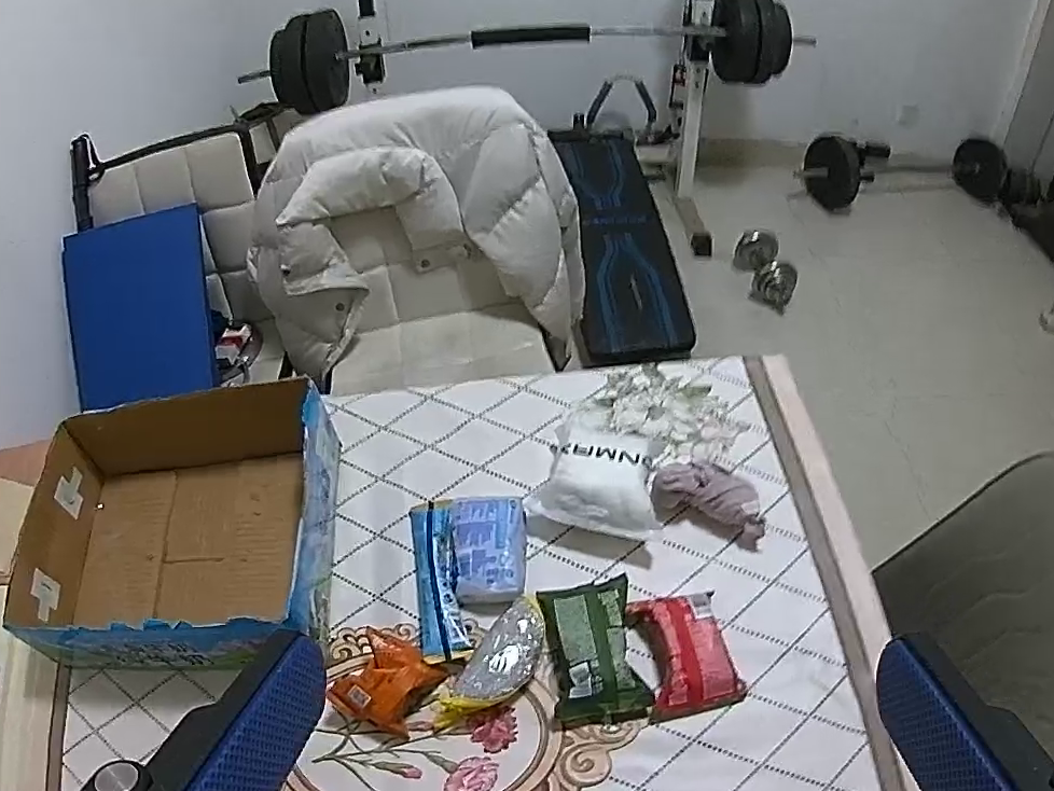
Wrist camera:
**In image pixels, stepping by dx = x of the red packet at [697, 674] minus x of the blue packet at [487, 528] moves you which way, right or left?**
right

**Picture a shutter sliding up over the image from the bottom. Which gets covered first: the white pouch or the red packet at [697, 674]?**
the red packet

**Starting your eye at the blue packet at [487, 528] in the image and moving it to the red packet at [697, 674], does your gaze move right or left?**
right

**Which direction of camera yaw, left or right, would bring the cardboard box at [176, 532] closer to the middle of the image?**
left

